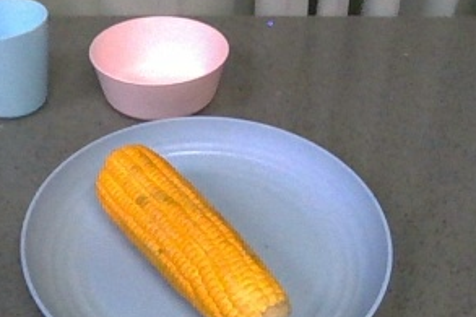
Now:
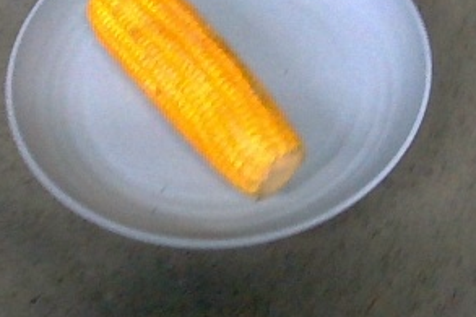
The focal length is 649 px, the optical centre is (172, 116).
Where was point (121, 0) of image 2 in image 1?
[129, 174]
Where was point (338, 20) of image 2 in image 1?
[309, 206]
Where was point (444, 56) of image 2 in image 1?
[399, 241]
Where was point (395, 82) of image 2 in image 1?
[362, 256]
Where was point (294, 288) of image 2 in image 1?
out of view
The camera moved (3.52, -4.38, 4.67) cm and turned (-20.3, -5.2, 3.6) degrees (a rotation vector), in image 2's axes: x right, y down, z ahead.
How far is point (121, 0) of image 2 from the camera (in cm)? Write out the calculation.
In image 1: (129, 174)
Lens distortion: small
Corrected for the turn = (129, 174) rotated by (20.3, 5.2, -3.6) degrees = (185, -59)
Parallax in x = 185 - 121 = 64 px
Pixels from centre = 185 - 172 = 13 px
Depth = (focal length · move right - pixels from centre · move ahead) / parallax = (649 · 3.52 - 13 · 4.67) / 64 = (2284.48 - 60.71) / 64 = 2223.77 / 64 = 34.7 cm
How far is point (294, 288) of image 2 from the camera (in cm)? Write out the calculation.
In image 1: out of view, so can't triangulate
Estimated depth ≈ 29.7 cm
